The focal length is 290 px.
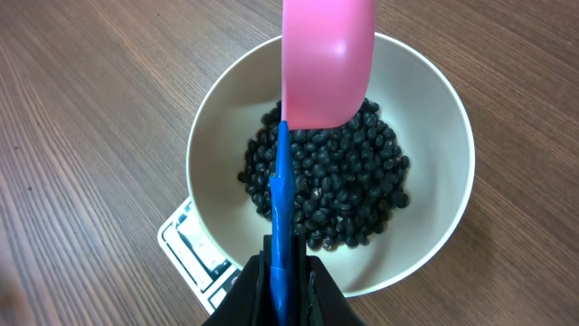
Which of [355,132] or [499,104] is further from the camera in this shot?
[499,104]

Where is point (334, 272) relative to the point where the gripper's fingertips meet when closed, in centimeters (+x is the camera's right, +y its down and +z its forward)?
(3.1, 3.5, 9.2)

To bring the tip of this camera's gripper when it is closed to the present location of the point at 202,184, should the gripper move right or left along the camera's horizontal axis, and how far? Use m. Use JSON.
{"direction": "left", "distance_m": 0.055}

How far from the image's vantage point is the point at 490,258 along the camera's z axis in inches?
8.98

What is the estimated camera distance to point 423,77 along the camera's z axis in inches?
7.08

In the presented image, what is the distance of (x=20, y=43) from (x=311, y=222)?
1.584 feet

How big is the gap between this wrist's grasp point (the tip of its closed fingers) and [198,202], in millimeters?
100

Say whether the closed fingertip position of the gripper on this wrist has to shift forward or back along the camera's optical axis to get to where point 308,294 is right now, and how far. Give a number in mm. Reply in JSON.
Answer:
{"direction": "back", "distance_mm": 19}

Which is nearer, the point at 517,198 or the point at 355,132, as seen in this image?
the point at 355,132

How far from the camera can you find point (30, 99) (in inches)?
14.64

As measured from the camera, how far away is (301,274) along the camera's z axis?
8.2 centimetres

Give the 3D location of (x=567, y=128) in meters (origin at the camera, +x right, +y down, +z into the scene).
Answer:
(0.237, -0.029, 0.245)

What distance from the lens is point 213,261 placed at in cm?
25.0

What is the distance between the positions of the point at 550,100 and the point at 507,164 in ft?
0.236

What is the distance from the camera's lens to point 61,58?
38.3cm

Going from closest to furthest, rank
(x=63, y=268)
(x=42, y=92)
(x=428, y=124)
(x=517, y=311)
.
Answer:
(x=428, y=124) < (x=517, y=311) < (x=63, y=268) < (x=42, y=92)

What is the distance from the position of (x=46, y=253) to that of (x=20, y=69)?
0.854 ft

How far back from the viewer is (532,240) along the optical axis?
227 millimetres

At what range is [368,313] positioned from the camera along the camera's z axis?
233 millimetres

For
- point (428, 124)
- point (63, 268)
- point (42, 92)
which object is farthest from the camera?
point (42, 92)

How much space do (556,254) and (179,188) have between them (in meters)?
0.325

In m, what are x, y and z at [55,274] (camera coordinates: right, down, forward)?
(-0.234, 0.114, 0.294)

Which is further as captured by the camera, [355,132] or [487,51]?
[487,51]

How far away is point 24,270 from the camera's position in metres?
0.302

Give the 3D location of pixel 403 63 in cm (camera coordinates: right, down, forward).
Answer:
(7.5, -6.3, 18.6)

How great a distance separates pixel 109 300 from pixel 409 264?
27.6 cm

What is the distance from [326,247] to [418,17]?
254mm
